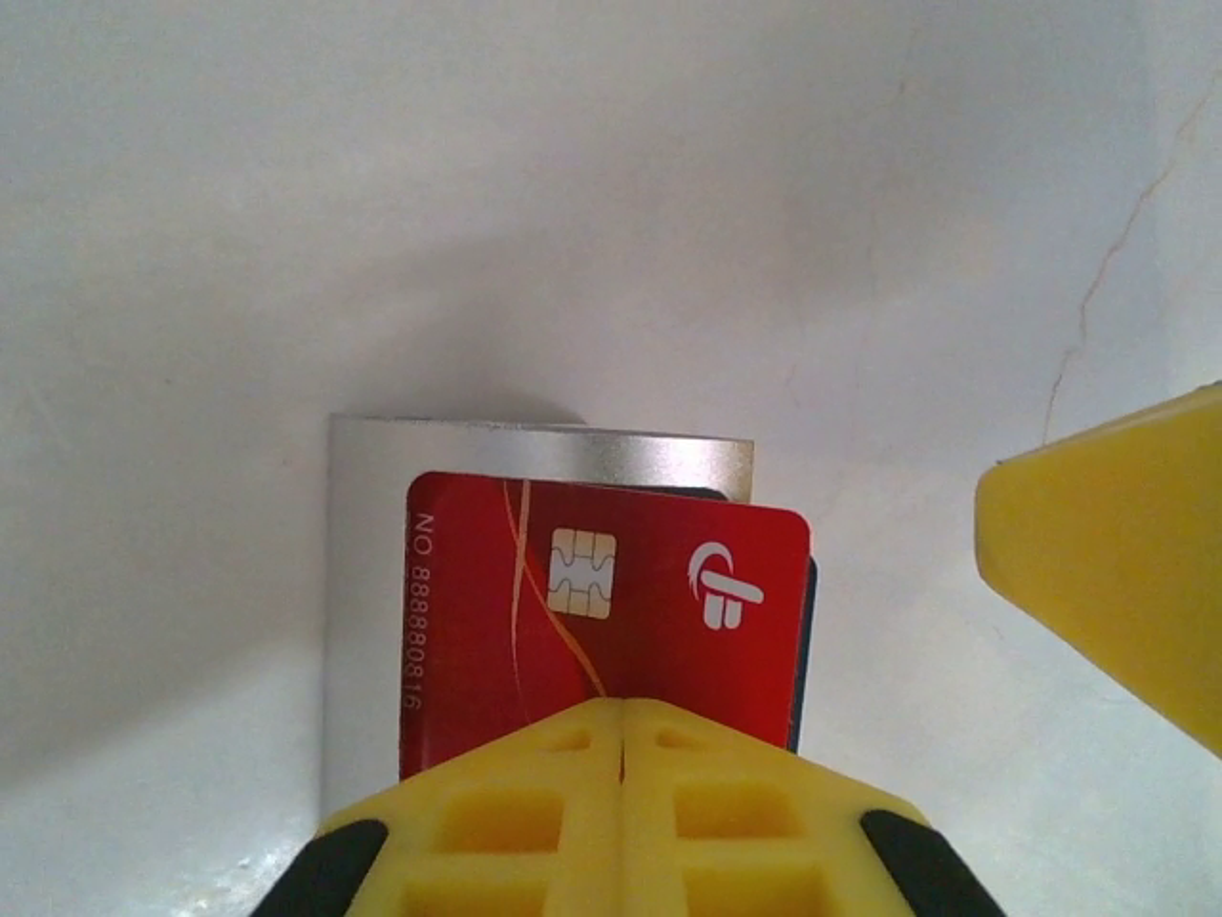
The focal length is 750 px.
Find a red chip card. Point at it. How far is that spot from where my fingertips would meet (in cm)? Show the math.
Where the fingertips would meet: pixel (624, 737), depth: about 9.4 cm
Red chip card: pixel (554, 597), depth: about 9.3 cm
Forward = object depth - fingertip depth = 9.3 - 9.4 = -0.1 cm
Right of the fingertips: about -0.9 cm
Down from the fingertips: about -1.8 cm
Total distance = sqrt(forward^2 + right^2 + down^2) = sqrt((-0.1)^2 + (-0.9)^2 + (-1.8)^2) = 2.0 cm
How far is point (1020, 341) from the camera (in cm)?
19.7
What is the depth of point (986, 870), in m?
0.21
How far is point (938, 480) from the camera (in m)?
0.18
